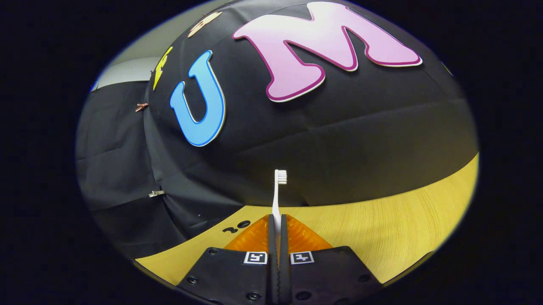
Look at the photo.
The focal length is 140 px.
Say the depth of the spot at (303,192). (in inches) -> About 13.2 inches
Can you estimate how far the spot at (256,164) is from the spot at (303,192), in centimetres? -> About 14.8 centimetres
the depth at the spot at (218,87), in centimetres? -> About 28.0 centimetres
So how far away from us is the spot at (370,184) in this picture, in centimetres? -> About 23.5 centimetres
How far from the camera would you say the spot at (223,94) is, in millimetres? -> About 284 millimetres
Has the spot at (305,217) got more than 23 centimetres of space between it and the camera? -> Yes
